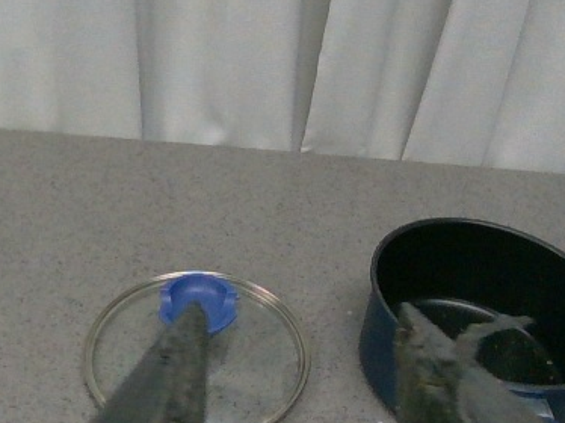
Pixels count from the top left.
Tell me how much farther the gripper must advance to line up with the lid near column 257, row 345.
Approximately 28cm
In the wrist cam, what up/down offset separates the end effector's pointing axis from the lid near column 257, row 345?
Down by 26cm
